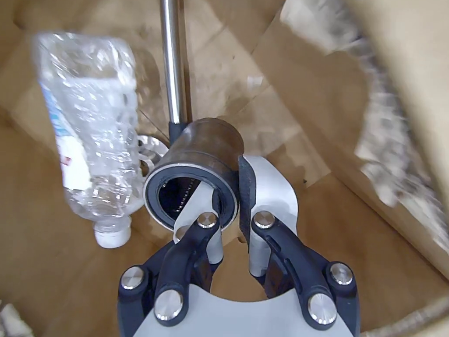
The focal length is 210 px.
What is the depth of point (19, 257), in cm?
14.4
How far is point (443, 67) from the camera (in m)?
0.04
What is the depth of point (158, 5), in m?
0.16
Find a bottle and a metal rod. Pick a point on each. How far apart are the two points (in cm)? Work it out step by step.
Bottle: pixel (86, 75), depth ~ 13.6 cm
Metal rod: pixel (170, 0), depth ~ 15.0 cm
Offset in the image plane ~ 8.0 cm
Depth offset = 15.0 - 13.6 = 1.4 cm
Distance = sqrt(offset in the image plane**2 + depth offset**2) = sqrt(8.0**2 + 1.4**2) = 8.1 cm
